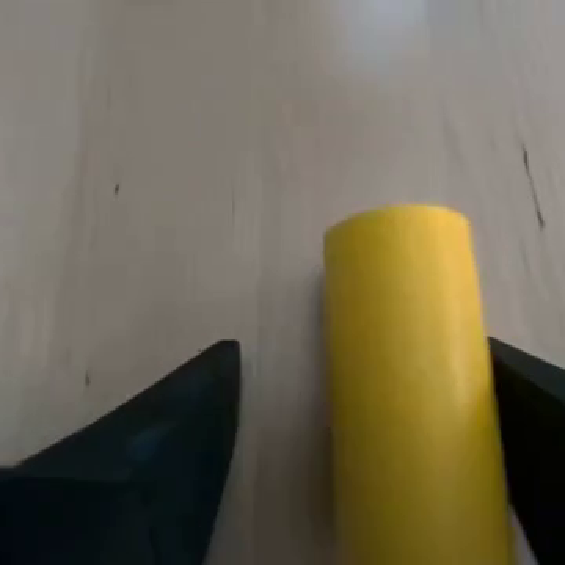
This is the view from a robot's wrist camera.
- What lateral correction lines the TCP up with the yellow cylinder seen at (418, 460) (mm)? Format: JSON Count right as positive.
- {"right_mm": 7}
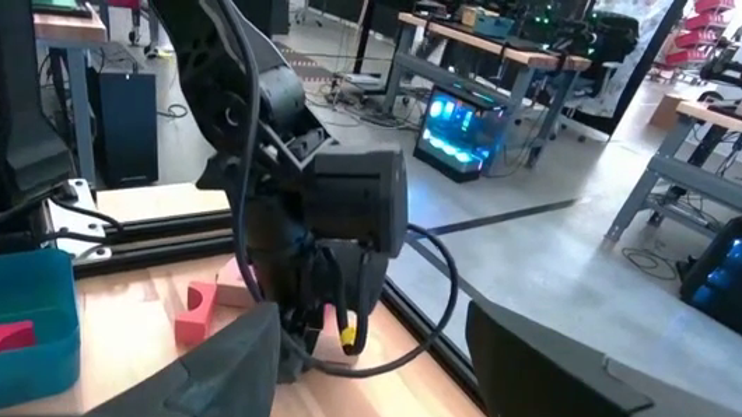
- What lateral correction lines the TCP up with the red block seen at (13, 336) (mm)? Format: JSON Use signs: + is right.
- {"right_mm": -273}
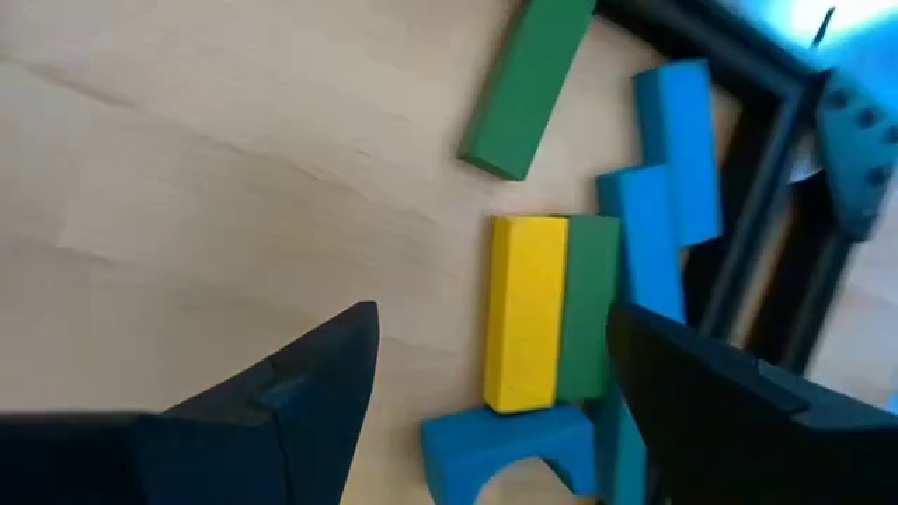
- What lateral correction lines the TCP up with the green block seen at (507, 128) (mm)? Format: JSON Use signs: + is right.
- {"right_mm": 11}
